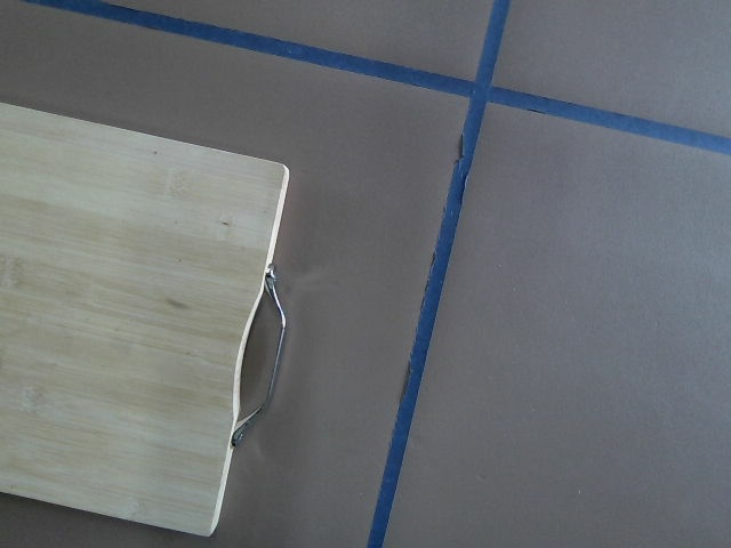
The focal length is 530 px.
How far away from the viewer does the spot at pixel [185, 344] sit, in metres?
About 0.331 metres from the camera.
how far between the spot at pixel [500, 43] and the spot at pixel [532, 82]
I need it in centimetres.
Close to 3.2 centimetres.
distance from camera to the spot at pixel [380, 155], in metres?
The spot at pixel [380, 155] sits about 0.338 metres away.
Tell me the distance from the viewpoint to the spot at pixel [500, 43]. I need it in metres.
Roughly 0.335 metres.
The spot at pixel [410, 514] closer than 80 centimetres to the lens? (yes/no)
yes
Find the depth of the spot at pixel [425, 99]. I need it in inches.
About 13.3 inches.
